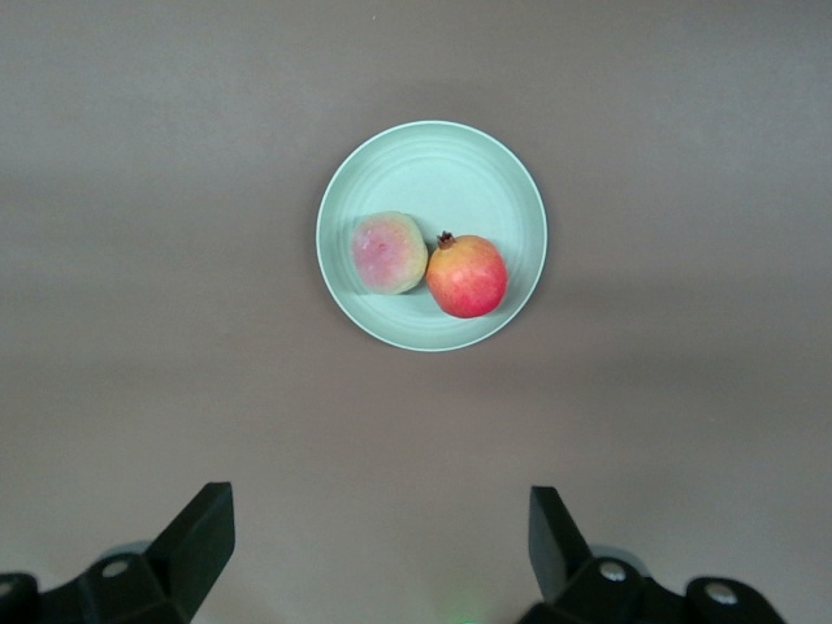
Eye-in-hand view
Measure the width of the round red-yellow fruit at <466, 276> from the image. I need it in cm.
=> 7.3 cm.
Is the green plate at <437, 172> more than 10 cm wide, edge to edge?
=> Yep.
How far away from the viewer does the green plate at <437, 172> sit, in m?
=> 0.496 m.
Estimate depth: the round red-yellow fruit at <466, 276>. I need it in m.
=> 0.451 m.
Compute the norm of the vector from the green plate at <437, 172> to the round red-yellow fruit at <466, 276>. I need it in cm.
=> 11.8 cm.
